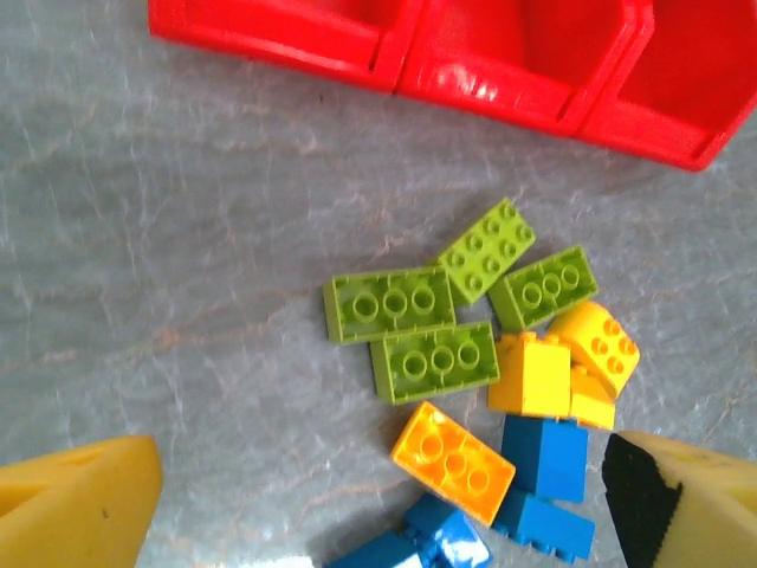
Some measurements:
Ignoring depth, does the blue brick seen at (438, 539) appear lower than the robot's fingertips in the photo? Yes
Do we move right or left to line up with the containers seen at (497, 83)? Right
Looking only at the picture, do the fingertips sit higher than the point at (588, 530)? Yes
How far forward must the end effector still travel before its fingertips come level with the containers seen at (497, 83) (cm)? About 21.0 cm
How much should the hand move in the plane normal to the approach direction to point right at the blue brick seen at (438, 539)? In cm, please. 2.8 cm right, then 12.4 cm down
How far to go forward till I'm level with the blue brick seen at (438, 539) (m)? About 0.071 m
